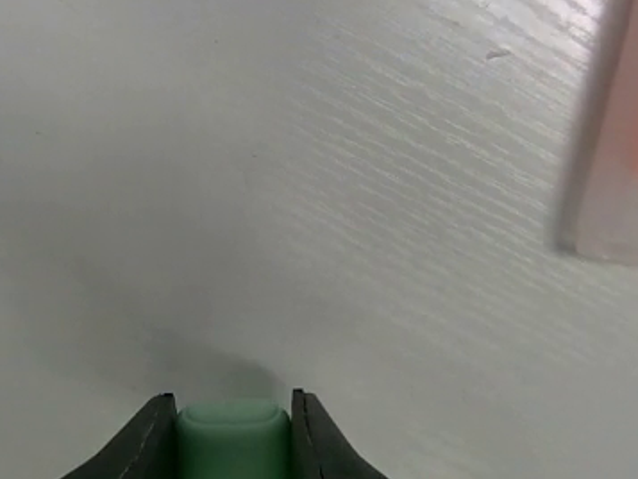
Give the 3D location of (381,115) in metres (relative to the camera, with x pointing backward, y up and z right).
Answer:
(-0.148, 0.025, 0.012)

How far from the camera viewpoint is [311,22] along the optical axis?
144mm

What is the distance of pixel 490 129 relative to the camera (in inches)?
5.88

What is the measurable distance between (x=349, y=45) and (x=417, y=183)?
0.031 m

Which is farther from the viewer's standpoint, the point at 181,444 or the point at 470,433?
the point at 470,433

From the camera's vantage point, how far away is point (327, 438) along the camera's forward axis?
0.113 meters

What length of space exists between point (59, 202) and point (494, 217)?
0.092 metres

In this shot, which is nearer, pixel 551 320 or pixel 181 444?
pixel 181 444

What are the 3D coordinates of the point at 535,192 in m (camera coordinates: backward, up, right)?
(-0.152, 0.009, 0.044)

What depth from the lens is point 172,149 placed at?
5.81 inches

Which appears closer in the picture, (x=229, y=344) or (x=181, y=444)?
(x=181, y=444)

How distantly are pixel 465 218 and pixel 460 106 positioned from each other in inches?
0.90

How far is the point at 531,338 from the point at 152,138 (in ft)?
0.303

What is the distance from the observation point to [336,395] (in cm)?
15.9

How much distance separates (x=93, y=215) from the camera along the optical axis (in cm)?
14.9

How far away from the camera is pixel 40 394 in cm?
15.6

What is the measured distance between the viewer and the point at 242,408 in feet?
0.447

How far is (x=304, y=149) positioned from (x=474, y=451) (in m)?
0.079

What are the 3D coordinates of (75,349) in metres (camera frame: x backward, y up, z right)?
(-0.155, -0.025, -0.055)

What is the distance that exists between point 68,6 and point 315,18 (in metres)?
0.049

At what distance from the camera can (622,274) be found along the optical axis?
0.156m
